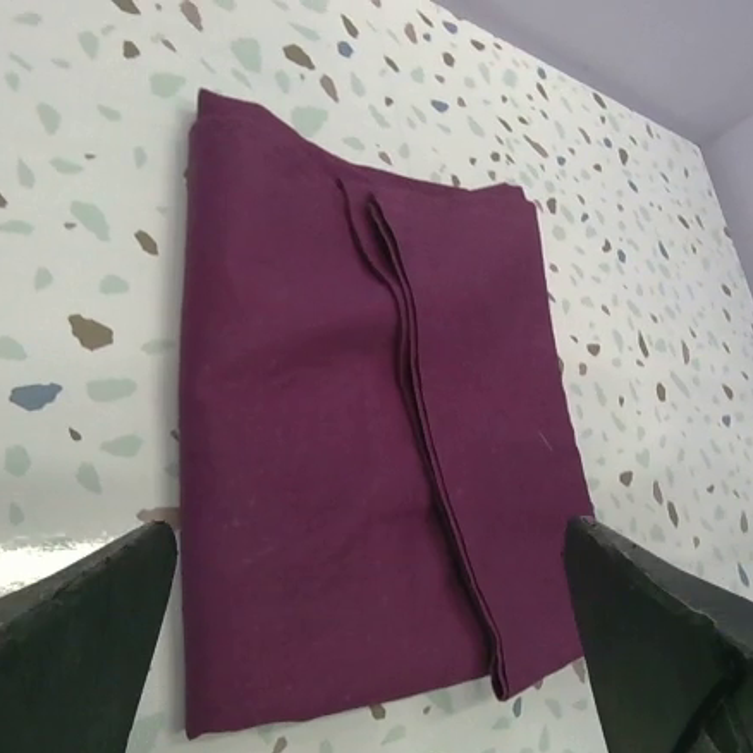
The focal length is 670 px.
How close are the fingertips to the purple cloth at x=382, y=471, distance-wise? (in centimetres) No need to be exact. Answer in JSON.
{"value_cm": 19}
